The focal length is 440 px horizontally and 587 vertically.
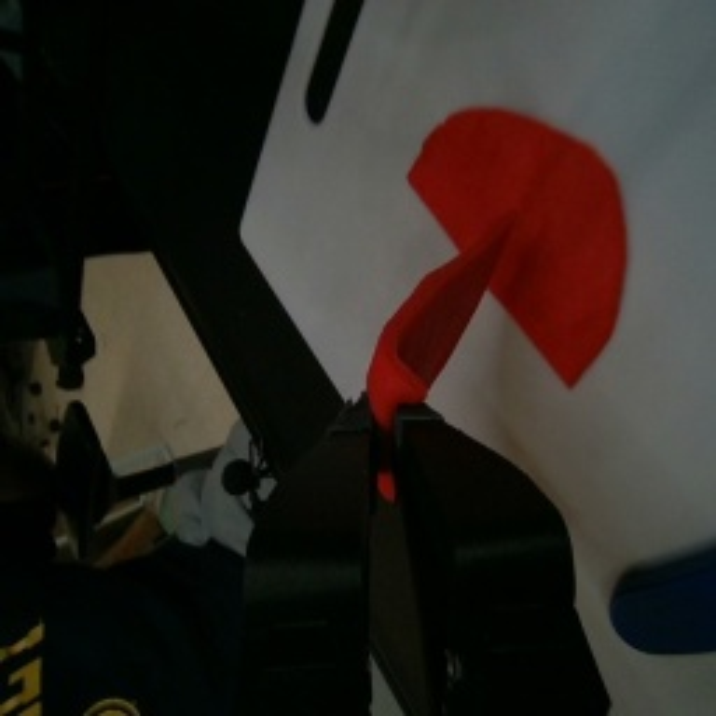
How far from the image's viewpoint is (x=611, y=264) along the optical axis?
191mm

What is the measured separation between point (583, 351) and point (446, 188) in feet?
0.307

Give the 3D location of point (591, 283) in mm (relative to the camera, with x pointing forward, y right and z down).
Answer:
(197, 104, -24)

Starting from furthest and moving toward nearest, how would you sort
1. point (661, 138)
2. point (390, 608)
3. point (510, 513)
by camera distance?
1. point (390, 608)
2. point (661, 138)
3. point (510, 513)

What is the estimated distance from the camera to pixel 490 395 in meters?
0.237

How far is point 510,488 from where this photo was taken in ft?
0.272

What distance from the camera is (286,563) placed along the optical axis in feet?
0.232

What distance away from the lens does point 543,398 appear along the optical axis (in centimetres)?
21.9

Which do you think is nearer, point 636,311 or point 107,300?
point 636,311

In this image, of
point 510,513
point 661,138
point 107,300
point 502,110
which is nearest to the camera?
point 510,513

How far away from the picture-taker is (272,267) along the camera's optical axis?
342mm

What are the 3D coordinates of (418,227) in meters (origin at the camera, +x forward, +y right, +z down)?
(0.253, 0.033, -0.055)

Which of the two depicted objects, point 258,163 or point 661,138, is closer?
point 661,138

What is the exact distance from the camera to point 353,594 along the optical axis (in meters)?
0.070

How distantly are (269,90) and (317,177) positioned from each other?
0.068 metres

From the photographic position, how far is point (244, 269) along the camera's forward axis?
1.201 feet

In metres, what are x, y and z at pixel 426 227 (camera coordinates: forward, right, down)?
(0.249, 0.038, -0.054)

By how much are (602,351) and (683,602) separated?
0.085 m

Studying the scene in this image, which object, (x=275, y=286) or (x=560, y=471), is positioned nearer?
(x=560, y=471)

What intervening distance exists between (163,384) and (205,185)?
1743 mm

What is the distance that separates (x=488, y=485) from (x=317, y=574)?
0.035m

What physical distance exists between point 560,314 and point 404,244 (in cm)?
9.4

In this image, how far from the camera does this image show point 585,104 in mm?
191
